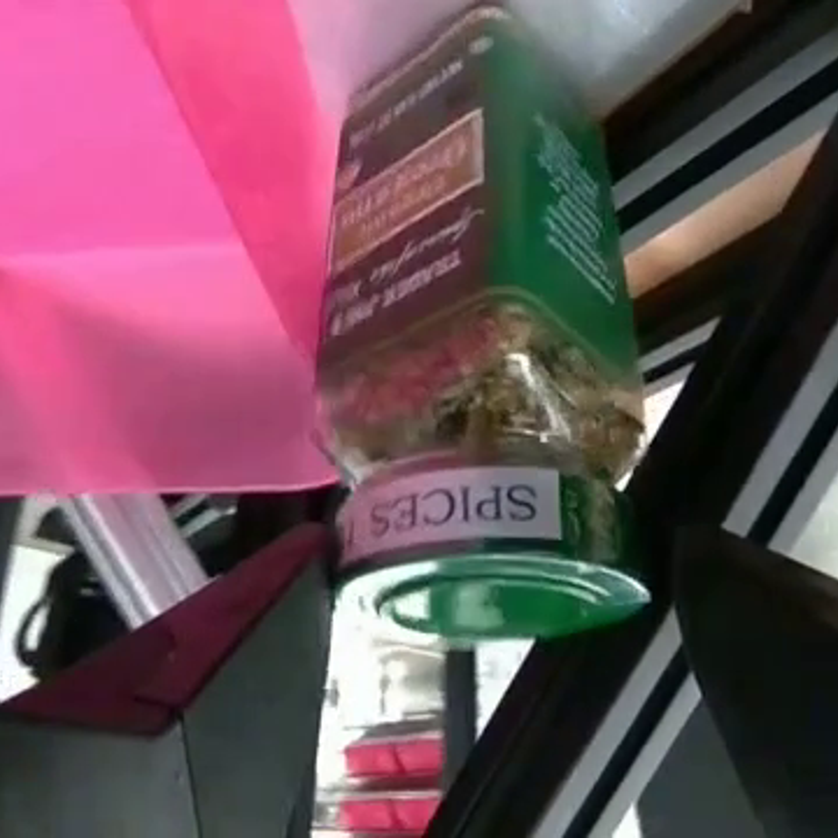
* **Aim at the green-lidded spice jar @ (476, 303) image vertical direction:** up
